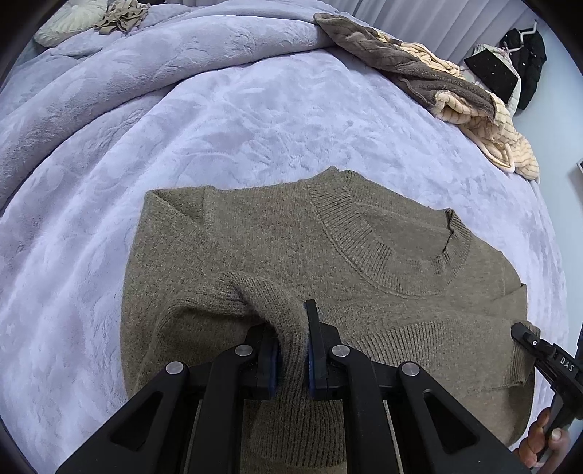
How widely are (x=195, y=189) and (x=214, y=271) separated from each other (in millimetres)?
61

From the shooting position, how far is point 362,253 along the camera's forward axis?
0.154 meters

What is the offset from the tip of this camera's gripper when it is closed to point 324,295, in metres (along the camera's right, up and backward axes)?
(0.020, 0.006, -0.007)

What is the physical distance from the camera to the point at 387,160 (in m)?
0.196

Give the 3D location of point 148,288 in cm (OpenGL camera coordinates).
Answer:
(-7.6, -2.1, -10.0)

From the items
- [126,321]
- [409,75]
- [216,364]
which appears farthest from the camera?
[409,75]

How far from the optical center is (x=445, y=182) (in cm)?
21.8

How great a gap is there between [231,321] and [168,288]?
0.037 meters

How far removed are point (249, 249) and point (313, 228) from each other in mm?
45

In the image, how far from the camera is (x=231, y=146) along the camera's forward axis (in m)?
0.162

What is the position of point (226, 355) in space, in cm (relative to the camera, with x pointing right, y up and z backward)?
(-2.5, -3.9, -7.4)

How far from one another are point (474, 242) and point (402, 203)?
10.8 cm

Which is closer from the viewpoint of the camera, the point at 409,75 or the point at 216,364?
the point at 216,364

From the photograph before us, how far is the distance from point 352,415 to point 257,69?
0.345 meters

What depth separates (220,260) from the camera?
0.381ft

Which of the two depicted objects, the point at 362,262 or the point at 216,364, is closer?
the point at 216,364

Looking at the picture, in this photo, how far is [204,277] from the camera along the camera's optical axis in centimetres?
10.7

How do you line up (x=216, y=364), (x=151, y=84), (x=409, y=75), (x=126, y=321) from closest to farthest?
1. (x=216, y=364)
2. (x=126, y=321)
3. (x=151, y=84)
4. (x=409, y=75)

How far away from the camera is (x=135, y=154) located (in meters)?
0.143

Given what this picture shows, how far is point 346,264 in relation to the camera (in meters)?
0.149

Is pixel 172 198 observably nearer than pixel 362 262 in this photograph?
Yes

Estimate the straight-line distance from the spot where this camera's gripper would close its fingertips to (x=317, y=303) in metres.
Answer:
0.016

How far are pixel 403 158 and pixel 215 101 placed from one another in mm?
205

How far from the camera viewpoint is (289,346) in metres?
0.084

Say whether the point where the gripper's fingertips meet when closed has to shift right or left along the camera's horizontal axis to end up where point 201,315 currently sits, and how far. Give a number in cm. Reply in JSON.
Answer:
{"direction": "left", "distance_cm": 4.5}

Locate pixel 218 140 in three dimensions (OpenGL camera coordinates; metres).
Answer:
(-0.060, 0.088, -0.160)

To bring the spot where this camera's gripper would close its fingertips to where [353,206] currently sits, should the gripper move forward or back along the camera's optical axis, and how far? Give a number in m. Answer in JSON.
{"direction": "forward", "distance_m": 0.030}
